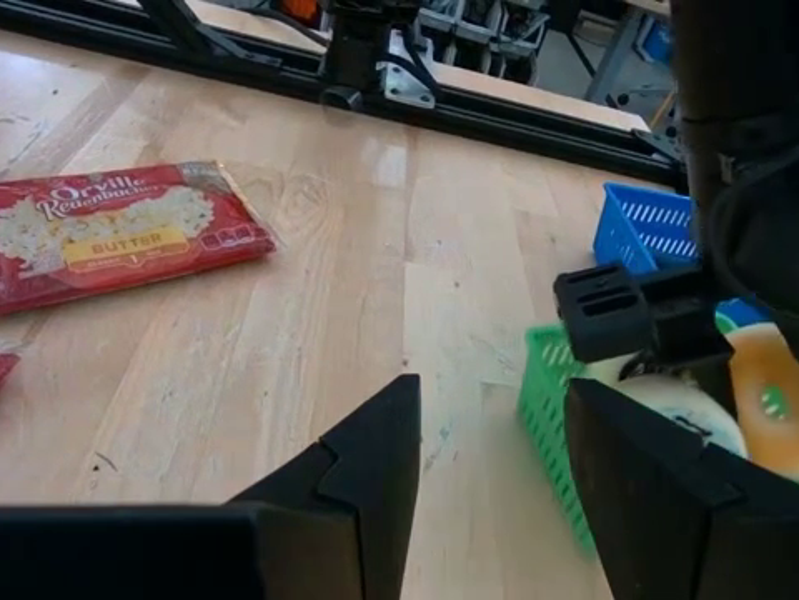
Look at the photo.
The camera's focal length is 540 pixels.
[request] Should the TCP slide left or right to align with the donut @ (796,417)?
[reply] right
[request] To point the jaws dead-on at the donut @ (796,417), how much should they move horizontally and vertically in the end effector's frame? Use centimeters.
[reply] right 15.9 and down 8.4
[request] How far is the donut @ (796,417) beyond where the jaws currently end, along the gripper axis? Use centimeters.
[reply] 12.3
